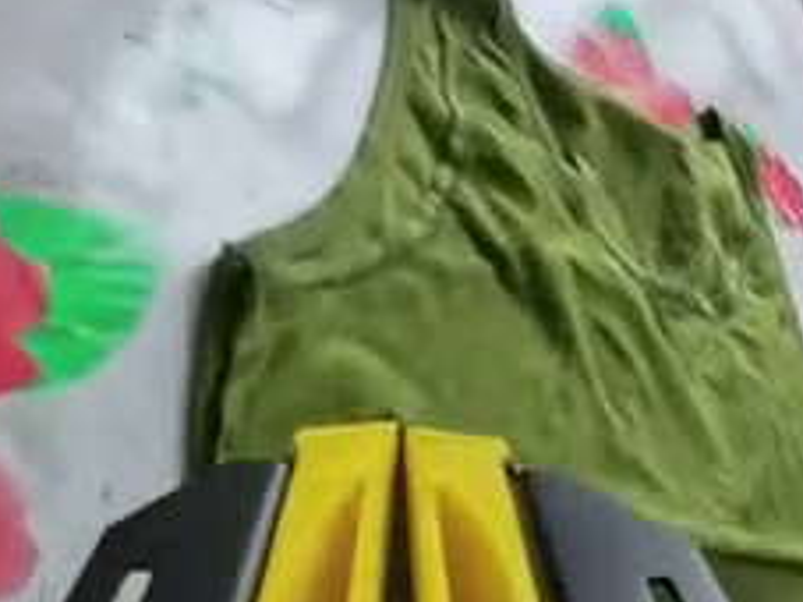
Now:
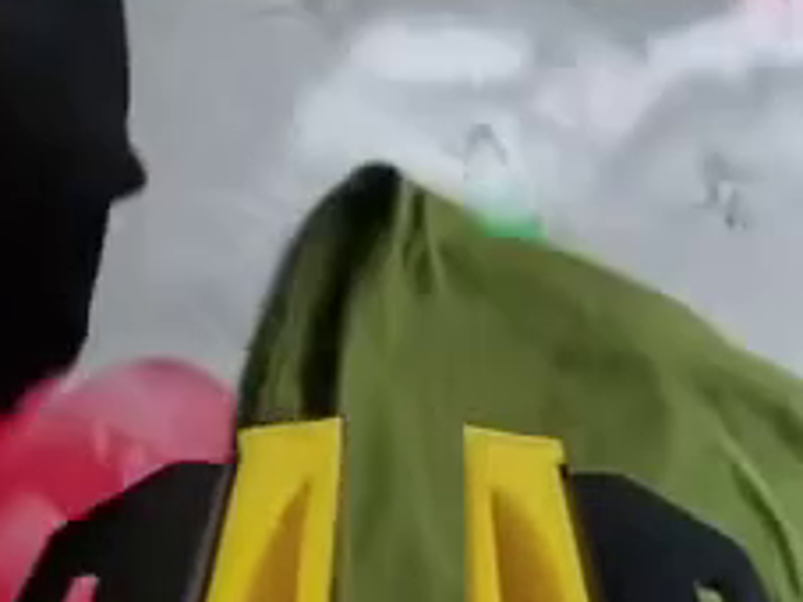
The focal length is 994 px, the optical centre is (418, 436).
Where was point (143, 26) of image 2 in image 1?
out of view
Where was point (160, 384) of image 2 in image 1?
out of view
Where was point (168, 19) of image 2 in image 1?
out of view
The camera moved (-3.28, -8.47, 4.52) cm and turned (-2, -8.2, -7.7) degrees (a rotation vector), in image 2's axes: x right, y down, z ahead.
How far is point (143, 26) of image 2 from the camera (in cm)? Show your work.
Same point in image 1: out of view, so can't triangulate
Estimated depth ≈ 25.3 cm
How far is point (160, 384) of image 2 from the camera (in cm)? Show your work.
Same point in image 1: out of view, so can't triangulate
Estimated depth ≈ 23.4 cm
